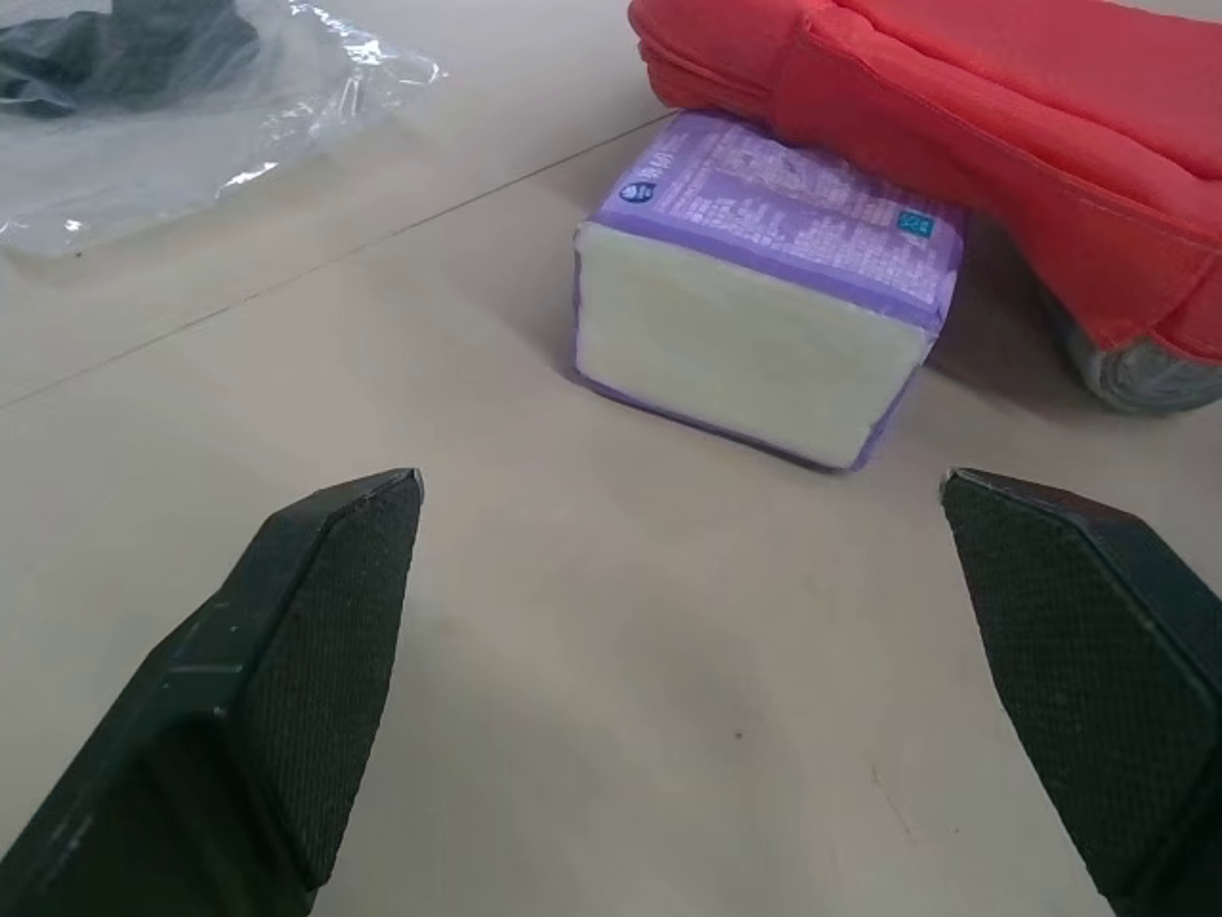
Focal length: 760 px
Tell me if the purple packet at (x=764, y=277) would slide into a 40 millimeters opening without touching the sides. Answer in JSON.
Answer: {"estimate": false}
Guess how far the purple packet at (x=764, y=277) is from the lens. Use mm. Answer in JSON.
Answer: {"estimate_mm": 176}
